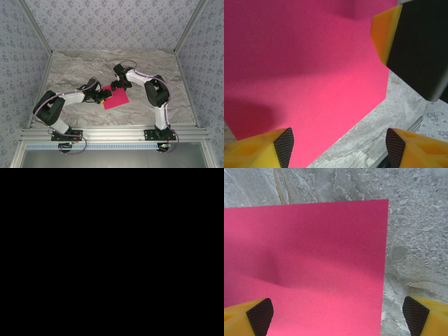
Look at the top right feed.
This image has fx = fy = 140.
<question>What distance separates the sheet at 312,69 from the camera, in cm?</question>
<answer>10.6 cm</answer>
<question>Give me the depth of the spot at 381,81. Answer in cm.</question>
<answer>19.7 cm</answer>
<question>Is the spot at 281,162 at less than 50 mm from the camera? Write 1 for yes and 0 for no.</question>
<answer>0</answer>
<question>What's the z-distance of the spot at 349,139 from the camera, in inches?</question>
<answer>7.3 in</answer>
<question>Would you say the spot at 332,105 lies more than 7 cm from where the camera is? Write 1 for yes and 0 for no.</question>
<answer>1</answer>
